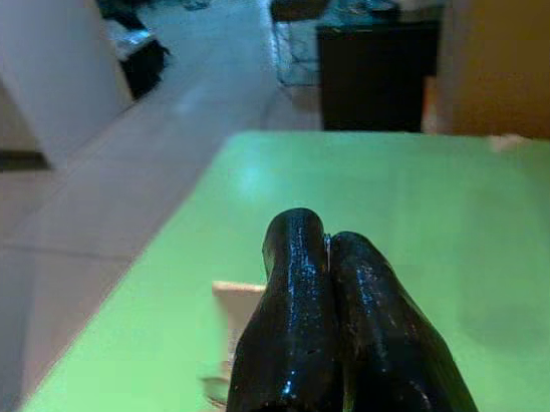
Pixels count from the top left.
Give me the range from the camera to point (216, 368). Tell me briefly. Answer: Its depth is about 287 millimetres.
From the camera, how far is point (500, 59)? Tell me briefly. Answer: About 460 millimetres from the camera.
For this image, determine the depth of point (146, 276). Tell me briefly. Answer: That's 368 millimetres.
